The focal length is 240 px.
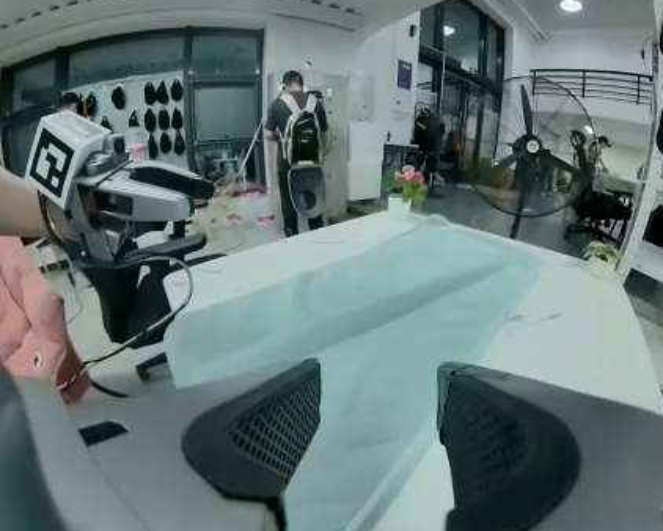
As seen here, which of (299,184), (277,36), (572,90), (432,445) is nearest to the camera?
(432,445)

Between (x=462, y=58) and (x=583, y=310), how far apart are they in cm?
587.3

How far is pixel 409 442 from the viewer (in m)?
0.16

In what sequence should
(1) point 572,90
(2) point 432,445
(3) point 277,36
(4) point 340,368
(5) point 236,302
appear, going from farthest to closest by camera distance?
(1) point 572,90, (3) point 277,36, (5) point 236,302, (4) point 340,368, (2) point 432,445

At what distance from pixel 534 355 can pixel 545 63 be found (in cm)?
802.6

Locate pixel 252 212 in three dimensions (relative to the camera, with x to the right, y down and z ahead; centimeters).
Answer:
(-92.0, -58.9, 268.8)

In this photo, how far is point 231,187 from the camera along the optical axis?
2730 millimetres

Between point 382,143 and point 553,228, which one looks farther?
point 382,143

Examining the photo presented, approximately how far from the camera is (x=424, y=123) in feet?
10.90

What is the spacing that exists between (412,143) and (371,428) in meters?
4.19

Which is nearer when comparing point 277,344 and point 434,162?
point 277,344

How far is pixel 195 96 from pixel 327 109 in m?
1.68

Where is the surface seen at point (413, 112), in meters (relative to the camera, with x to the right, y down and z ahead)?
(1.291, -2.556, 3.310)

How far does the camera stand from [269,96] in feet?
7.72

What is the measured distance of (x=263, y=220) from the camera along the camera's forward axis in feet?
8.94

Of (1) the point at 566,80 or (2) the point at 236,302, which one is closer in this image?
(2) the point at 236,302

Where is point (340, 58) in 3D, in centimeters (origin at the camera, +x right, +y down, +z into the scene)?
(0.0, -274.0, 253.5)

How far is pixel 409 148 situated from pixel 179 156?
3.19 meters

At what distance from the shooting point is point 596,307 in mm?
246

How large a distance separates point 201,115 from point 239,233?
158.0 centimetres

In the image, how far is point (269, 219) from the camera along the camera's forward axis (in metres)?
2.73

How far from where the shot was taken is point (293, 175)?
1.83 meters

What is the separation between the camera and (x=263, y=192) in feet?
9.06
